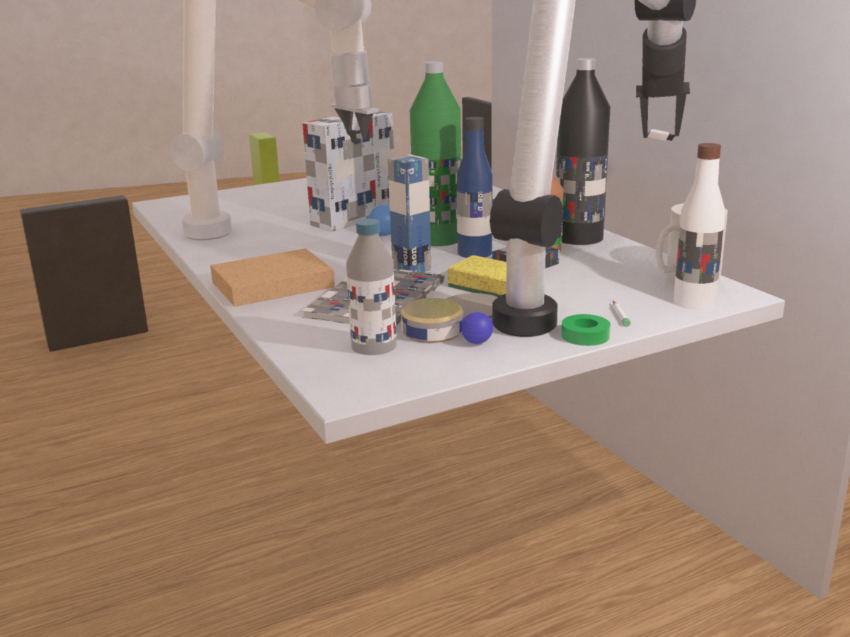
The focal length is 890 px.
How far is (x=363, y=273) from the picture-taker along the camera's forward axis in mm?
1126

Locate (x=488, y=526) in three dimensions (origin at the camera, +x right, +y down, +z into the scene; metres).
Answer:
(0.131, 0.429, 1.849)

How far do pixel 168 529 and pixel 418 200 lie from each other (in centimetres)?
93.5

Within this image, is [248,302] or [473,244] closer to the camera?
[248,302]

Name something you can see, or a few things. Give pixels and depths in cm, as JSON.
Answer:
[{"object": "box", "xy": [346, 170], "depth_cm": 167.2}, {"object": "bottle", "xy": [371, 292], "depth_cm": 113.5}]

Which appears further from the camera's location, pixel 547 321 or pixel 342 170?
pixel 342 170

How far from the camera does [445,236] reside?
1581 mm

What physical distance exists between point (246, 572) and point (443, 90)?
98.0 cm

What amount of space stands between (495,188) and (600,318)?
794 millimetres

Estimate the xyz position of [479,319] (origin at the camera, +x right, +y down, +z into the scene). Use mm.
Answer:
(71, 1, 1171)

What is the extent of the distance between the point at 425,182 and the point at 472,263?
0.490ft

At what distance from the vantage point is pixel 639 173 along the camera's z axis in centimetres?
182.2

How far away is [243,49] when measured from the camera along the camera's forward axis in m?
4.534

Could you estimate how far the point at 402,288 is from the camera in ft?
4.475

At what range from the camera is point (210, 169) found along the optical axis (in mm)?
1632

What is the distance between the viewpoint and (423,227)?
1434 mm

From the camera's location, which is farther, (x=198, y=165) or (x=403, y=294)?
(x=198, y=165)

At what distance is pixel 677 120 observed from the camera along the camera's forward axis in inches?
61.35
